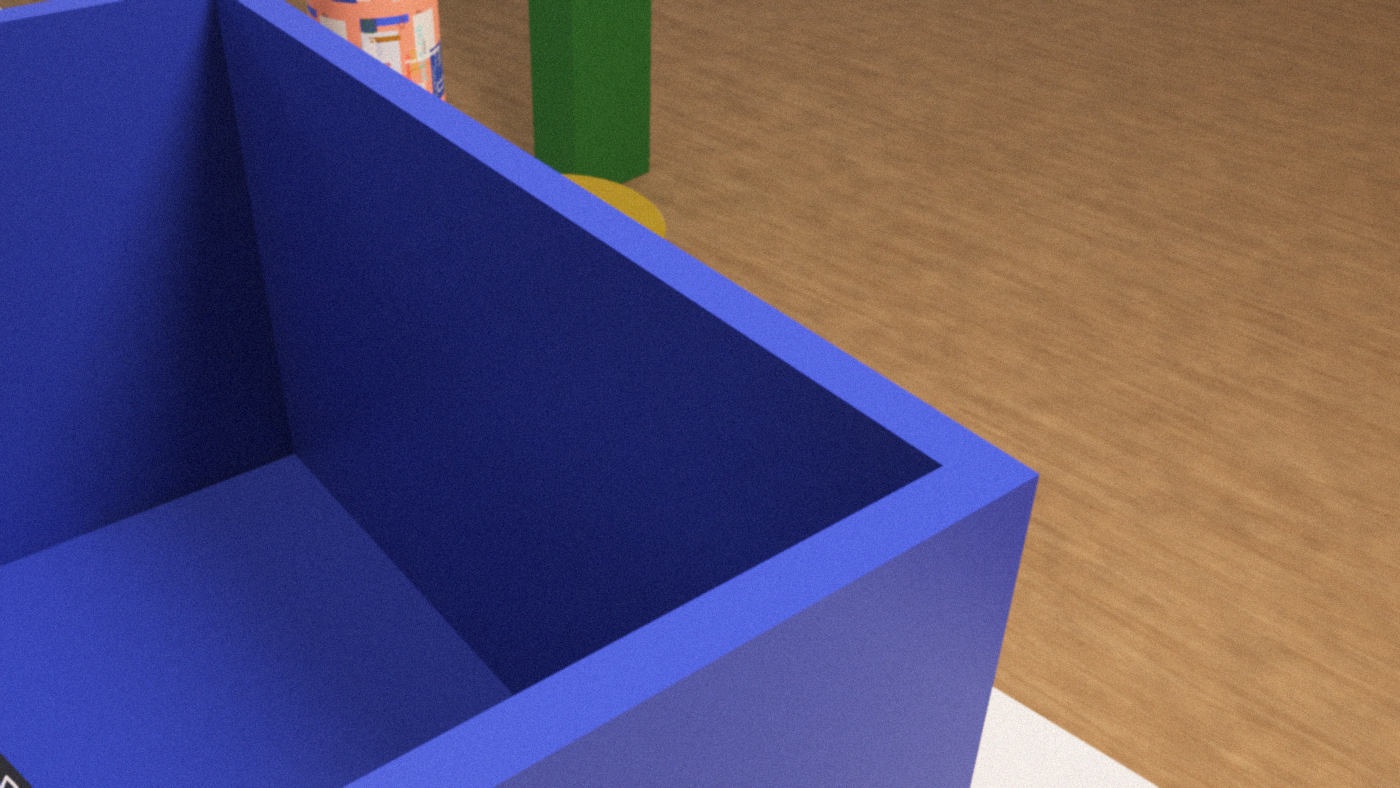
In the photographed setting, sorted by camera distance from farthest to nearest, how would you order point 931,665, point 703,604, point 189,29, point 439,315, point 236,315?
point 236,315, point 189,29, point 439,315, point 931,665, point 703,604

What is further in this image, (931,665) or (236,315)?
(236,315)

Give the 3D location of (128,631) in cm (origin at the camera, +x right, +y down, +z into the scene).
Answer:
(-17.1, 7.1, 40.3)

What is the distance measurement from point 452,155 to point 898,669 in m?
0.16

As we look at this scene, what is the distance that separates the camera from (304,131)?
1.200ft

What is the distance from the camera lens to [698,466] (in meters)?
0.26

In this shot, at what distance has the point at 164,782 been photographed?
357 millimetres

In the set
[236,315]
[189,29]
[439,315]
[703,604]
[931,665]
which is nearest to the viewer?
[703,604]

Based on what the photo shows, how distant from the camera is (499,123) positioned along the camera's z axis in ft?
9.62

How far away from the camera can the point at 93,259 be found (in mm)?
397

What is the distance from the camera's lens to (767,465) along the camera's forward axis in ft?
0.80

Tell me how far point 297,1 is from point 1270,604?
2.86 meters

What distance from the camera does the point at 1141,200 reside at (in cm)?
271.7

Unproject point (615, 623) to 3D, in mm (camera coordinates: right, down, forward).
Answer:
(-20, 54, 317)

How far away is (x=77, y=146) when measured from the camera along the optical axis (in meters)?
0.38

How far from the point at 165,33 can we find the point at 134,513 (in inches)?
6.31

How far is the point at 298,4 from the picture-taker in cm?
352.5

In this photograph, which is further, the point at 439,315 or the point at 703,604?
the point at 439,315

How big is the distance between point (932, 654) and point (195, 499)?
32.0 centimetres

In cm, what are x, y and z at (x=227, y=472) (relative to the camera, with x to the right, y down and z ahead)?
(-16.2, 2.7, 46.2)

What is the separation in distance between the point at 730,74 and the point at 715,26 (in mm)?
335

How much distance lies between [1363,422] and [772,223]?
108.4cm
